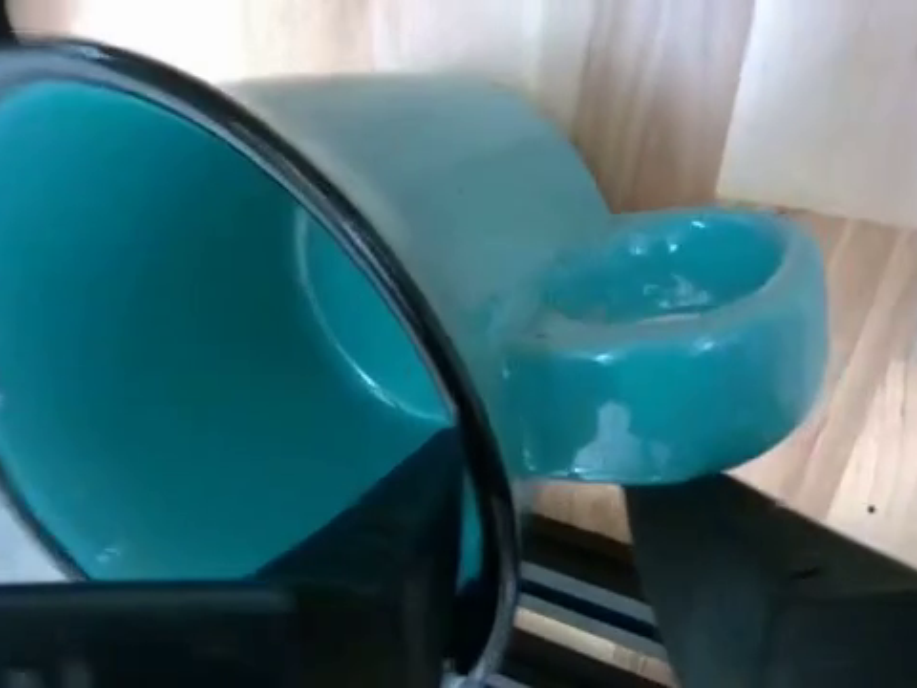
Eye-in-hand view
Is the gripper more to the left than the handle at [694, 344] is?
Yes.

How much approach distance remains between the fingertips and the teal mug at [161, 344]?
3.9 centimeters.

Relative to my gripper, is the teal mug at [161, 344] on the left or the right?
Left.

